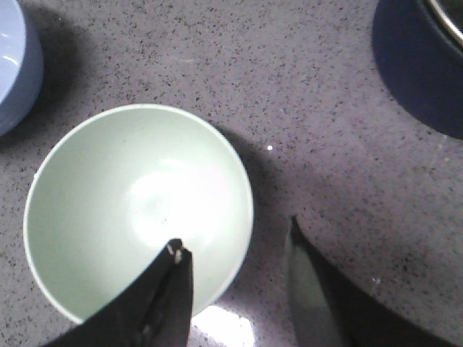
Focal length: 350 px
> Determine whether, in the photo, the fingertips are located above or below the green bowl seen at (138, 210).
In the photo, the fingertips are below the green bowl seen at (138, 210).
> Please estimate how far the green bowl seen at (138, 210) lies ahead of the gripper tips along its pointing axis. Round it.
Along the tool axis, the green bowl seen at (138, 210) sits beyond the tool tip by 5 inches.
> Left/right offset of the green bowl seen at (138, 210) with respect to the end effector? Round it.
For the fingers to line up with the green bowl seen at (138, 210), the hand should shift 3 inches left.
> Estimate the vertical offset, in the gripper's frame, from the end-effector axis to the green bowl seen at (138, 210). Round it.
The gripper's vertical error to the green bowl seen at (138, 210), expressed in its own frame, is 2 inches down.
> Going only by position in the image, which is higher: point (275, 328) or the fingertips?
The fingertips are higher in the image.
